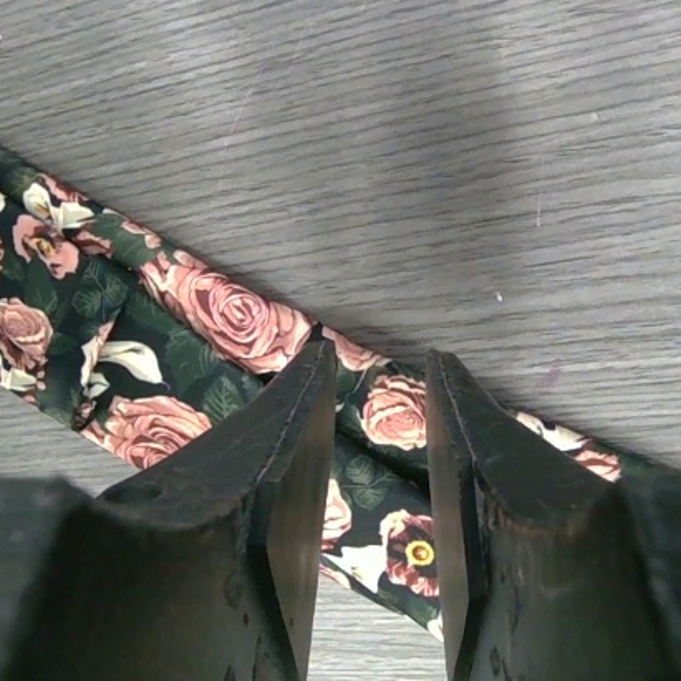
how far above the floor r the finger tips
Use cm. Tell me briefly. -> The tool tip's height over the floor is 2.0 centimetres.
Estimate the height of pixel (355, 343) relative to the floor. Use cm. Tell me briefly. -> Relative to the floor, the height of pixel (355, 343) is 0.0 centimetres.
